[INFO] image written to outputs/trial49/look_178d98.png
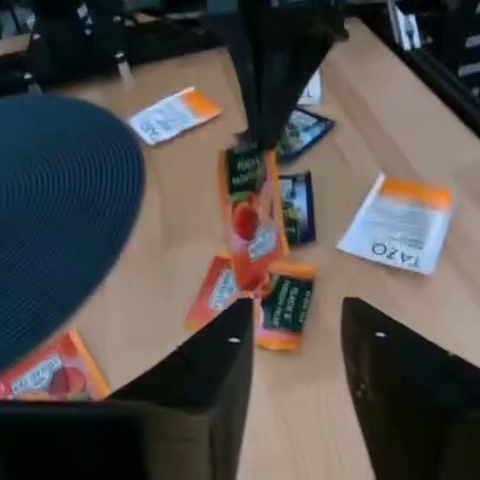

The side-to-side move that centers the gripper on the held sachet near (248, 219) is 1.2 cm to the left.
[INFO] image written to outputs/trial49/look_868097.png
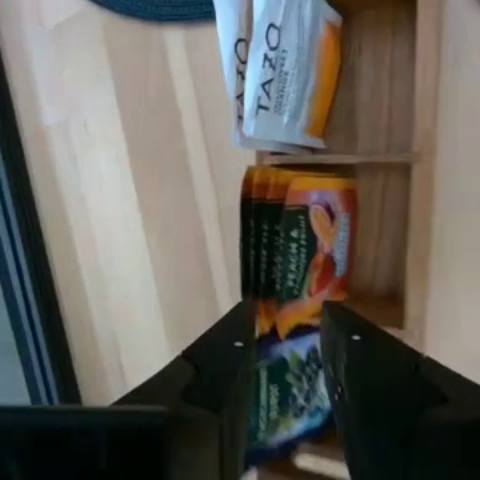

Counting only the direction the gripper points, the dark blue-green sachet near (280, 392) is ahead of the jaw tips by 7.5 cm.
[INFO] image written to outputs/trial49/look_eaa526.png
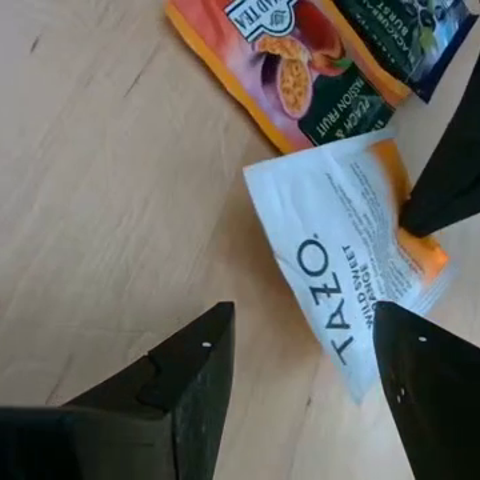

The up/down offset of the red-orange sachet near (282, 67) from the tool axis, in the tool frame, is 6.1 cm up.
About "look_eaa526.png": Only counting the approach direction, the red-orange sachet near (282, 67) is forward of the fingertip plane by 5.2 cm.
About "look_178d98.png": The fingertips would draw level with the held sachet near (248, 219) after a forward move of 13.8 cm.
